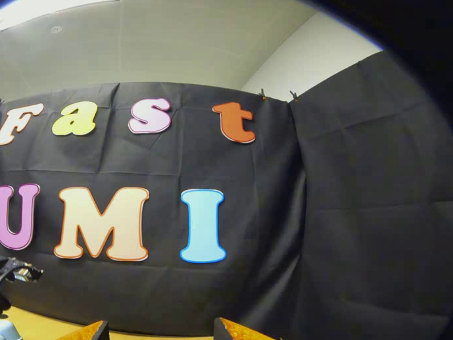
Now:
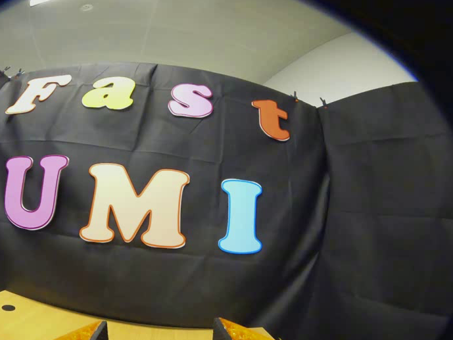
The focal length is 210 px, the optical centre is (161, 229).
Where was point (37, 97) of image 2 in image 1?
[15, 128]
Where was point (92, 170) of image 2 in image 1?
[61, 194]
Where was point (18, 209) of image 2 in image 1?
[5, 232]
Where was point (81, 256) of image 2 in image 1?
[58, 271]
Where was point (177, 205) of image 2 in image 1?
[137, 220]
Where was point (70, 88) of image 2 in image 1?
[42, 117]
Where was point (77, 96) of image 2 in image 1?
[48, 125]
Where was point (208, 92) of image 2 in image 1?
[166, 105]
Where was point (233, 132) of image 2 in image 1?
[191, 142]
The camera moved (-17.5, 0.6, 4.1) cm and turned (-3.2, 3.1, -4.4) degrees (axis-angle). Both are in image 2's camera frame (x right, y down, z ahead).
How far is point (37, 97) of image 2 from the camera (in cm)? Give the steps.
Same point in image 1: (15, 128)
Lens distortion: too large to triangulate
Estimated depth ≈ 66.5 cm
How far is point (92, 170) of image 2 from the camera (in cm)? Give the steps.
Same point in image 1: (61, 194)
Lens distortion: too large to triangulate
Estimated depth ≈ 67.4 cm
